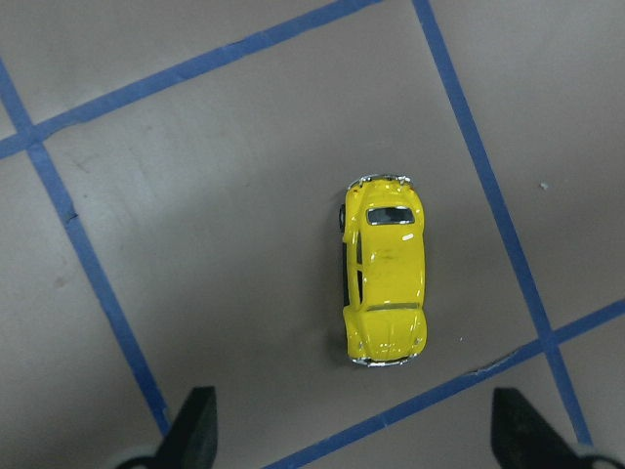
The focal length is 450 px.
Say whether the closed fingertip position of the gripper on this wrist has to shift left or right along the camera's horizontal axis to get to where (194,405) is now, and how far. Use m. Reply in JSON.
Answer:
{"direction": "left", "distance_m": 0.048}

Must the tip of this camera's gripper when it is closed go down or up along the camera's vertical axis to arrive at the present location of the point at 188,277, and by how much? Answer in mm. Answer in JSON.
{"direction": "up", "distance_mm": 34}

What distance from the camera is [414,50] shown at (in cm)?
25.4

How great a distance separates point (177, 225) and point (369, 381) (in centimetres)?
14.3

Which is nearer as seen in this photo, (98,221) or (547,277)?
(98,221)

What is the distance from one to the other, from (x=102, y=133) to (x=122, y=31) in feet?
0.181

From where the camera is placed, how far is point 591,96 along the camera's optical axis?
0.870ft

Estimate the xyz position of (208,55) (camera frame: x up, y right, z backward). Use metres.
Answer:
(0.097, -0.059, -0.245)

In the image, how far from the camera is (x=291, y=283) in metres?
0.258

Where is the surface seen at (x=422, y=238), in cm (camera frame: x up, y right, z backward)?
(-0.3, 5.7, -24.4)

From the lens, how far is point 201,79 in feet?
0.806

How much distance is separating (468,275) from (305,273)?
0.096 m

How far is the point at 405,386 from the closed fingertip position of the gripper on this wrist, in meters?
0.120

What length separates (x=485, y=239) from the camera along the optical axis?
26.6 centimetres

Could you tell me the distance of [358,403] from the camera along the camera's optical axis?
26.7cm

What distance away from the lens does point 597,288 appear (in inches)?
10.81

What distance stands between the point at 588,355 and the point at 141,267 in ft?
0.892

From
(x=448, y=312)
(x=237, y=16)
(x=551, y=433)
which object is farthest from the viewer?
(x=448, y=312)

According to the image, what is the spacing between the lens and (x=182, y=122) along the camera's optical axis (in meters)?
0.246

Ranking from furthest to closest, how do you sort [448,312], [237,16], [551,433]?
[448,312] > [237,16] > [551,433]

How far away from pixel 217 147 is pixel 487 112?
15.6 cm

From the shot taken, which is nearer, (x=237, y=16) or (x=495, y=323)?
(x=237, y=16)

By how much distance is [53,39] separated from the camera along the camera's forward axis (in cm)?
23.7

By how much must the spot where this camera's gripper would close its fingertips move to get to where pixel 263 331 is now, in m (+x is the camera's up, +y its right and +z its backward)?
(0.002, -0.043, -0.098)

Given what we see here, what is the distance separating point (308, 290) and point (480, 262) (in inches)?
4.07

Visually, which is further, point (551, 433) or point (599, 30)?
point (599, 30)

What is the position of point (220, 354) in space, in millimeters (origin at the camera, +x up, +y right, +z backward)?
(-69, -55, -258)
